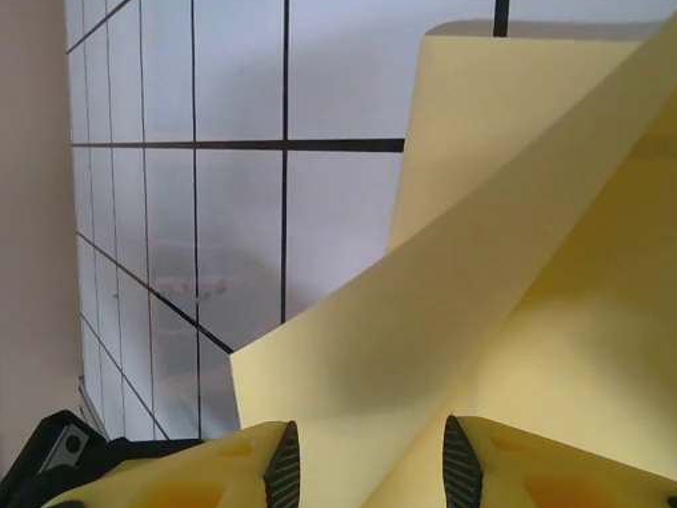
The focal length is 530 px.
From this vantage point, how far off is the point at (369, 90)? Use a full sentence.

The point at (369, 90) appears at a camera distance of 16 cm.

Between the point at (256, 207) and the point at (551, 226), what's the distance? Use a full sentence.

Between the point at (256, 207) and the point at (551, 226), the distance is 14 cm.

How much distance separates the camera from the point at (37, 102)? Use a full sentence.

The distance between the lens and the point at (37, 102) is 62 cm.

how far away is the point at (37, 102) from the point at (240, 130)
Reply in plain English.

Straight-line distance, the point at (240, 130) to the point at (37, 102): 50 cm.

depth of the point at (256, 207)
Use a full sentence.

The point at (256, 207) has a depth from the camera of 23 cm.

In three-dimensional space, how far apart are the point at (55, 4) and the point at (553, 152)? Use a full sentence.

The actual distance between the point at (55, 4) and the point at (553, 152) is close to 67 cm.

